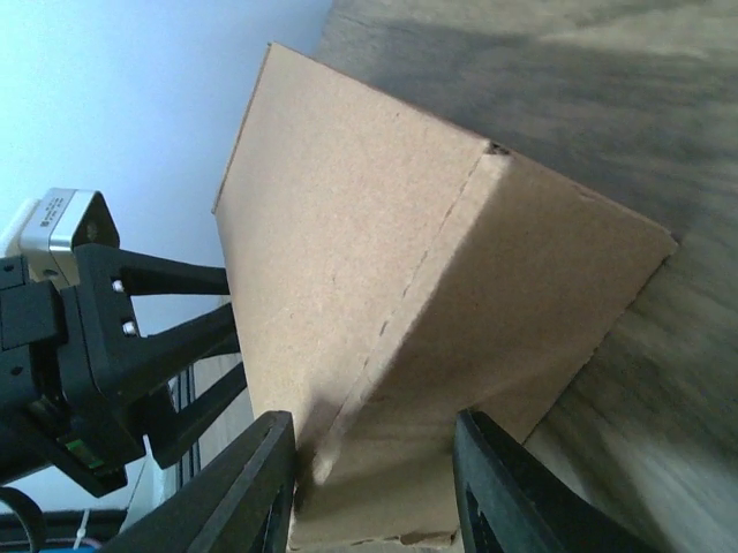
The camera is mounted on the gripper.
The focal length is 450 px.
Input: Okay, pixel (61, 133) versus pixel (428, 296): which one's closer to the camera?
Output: pixel (428, 296)
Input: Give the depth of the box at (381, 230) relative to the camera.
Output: 0.088 meters
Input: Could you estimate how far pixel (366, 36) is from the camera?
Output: 0.255 meters
